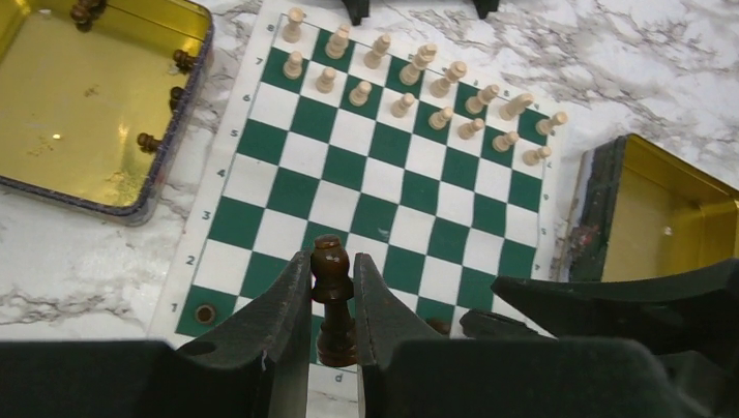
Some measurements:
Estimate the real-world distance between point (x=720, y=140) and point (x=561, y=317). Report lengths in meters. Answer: 0.483 m
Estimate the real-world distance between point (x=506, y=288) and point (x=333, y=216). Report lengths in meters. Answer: 0.168 m
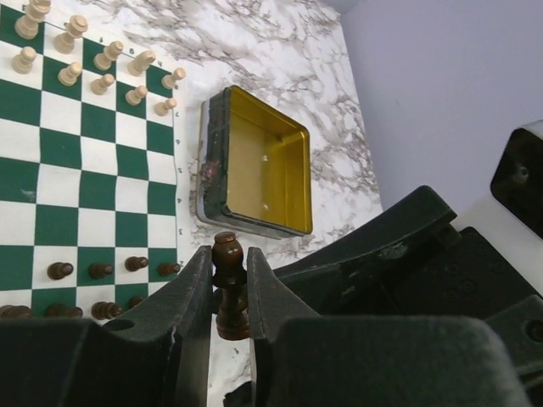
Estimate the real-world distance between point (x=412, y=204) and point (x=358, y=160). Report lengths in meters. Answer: 0.653 m
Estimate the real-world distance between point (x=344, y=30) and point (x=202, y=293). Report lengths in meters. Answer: 0.966 m
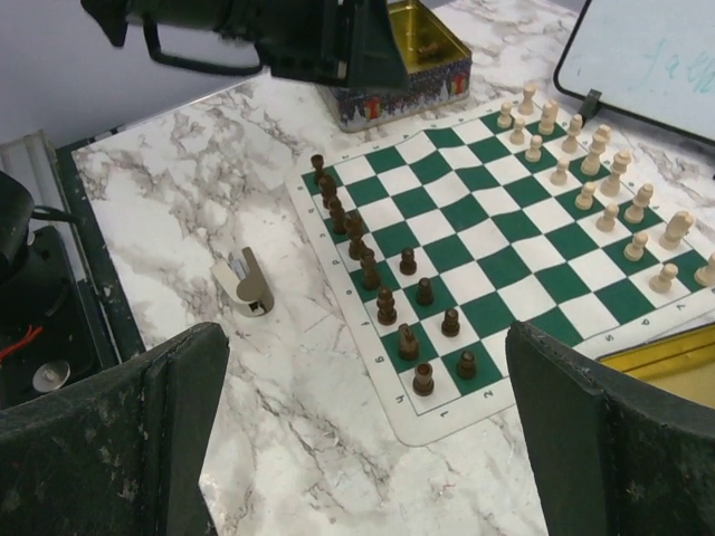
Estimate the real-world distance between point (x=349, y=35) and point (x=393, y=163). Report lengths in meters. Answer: 0.237 m
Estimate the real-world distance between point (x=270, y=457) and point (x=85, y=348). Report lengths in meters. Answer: 0.194 m
